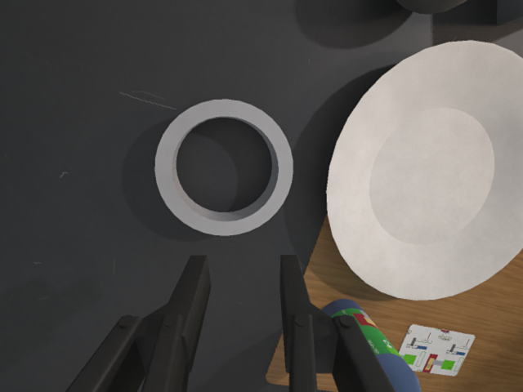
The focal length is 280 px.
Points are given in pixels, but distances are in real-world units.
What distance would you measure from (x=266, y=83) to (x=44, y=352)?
286mm

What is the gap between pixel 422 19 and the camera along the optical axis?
22.4 cm

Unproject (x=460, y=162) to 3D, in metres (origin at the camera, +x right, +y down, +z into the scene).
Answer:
(0.178, -0.030, 0.253)

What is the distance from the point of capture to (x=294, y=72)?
0.713ft

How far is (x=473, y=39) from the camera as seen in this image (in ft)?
0.769

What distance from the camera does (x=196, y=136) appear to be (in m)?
0.216

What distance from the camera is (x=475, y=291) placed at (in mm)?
296

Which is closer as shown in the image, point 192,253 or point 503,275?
point 192,253

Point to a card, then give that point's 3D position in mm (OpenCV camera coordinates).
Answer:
(435, 349), at (188, 166, 305)

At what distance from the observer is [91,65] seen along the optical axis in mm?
194

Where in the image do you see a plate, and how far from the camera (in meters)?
(432, 172), 0.250 meters

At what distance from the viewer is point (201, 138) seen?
0.713ft

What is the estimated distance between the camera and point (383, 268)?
0.252m

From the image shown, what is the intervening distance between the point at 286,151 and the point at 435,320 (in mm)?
249

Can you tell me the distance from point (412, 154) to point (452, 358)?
241mm

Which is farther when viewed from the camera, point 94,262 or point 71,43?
point 94,262

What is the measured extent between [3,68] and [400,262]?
33.9cm

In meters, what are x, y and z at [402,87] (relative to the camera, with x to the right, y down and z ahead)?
(0.107, -0.083, 0.215)
